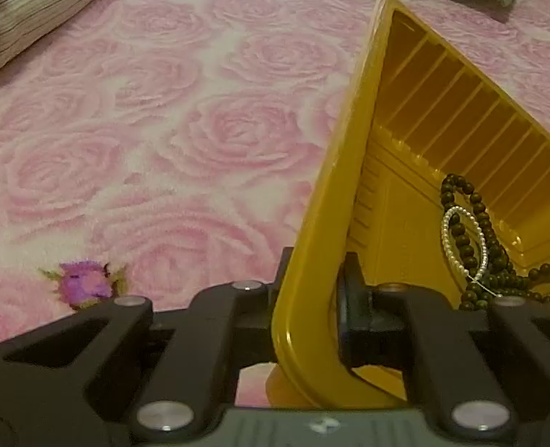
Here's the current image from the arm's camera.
how far away is the spot at pixel (184, 152) from the camera in this shot
Options: 20 cm | 41 cm

41 cm

Tell me if the spot at pixel (76, 294) is beyond 20 cm from the camera.
Options: Yes | No

Yes

When you look at this picture and think about how far things are from the camera, which would you say is nearer, the spot at pixel (392, 266) or the spot at pixel (123, 133)?
Options: the spot at pixel (392, 266) | the spot at pixel (123, 133)

the spot at pixel (392, 266)

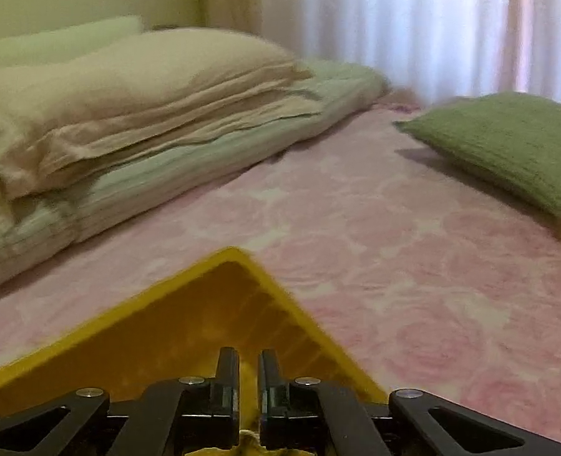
how far away is the spot at pixel (432, 415) from the camera in this shot
Options: 8 cm | 4 cm

8 cm

Tell me if the spot at pixel (104, 106) is beyond 30 cm from the camera.
Options: Yes | No

Yes

When you look at this picture and think about how far things are from the camera, which would you say is nearer, the spot at pixel (8, 231) or the spot at pixel (348, 400)?
Options: the spot at pixel (8, 231) | the spot at pixel (348, 400)

the spot at pixel (348, 400)

